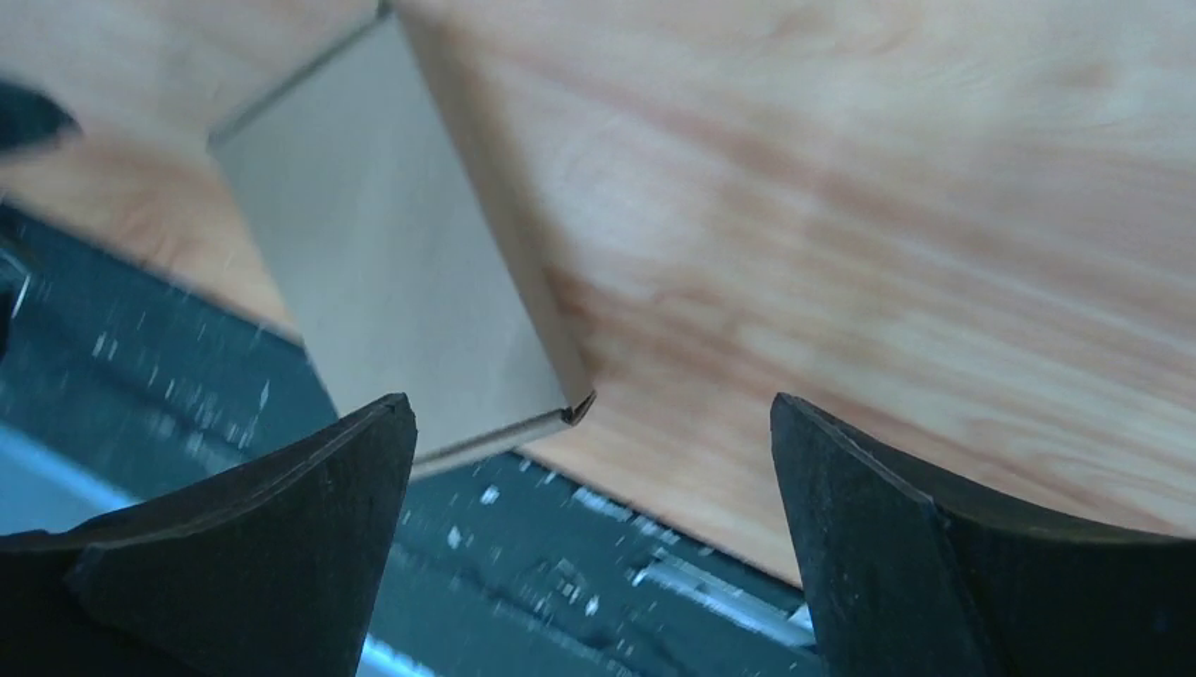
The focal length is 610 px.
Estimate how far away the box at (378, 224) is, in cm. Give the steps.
True span ≈ 13.4 cm
Edges: (299, 72), (497, 451)
Apparent span = sqrt((497 - 299)^2 + (451 - 72)^2) = 428 px
Distance = focal length * true span / apparent span = 610 * 13.4 / 428 = 19.1 cm
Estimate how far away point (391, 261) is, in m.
0.191
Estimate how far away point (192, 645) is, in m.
0.068
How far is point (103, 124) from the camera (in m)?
0.240
